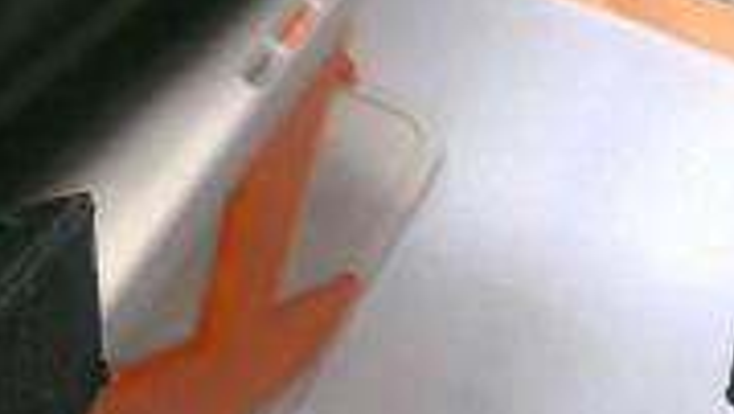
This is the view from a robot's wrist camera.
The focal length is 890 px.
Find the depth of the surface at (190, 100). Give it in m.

0.177 m.

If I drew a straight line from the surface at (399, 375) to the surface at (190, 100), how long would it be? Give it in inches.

7.0 in.

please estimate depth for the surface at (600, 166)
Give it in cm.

36.8 cm.

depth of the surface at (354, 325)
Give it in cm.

33.5 cm.

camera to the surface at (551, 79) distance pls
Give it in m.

0.389 m.

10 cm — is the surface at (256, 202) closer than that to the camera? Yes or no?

No.

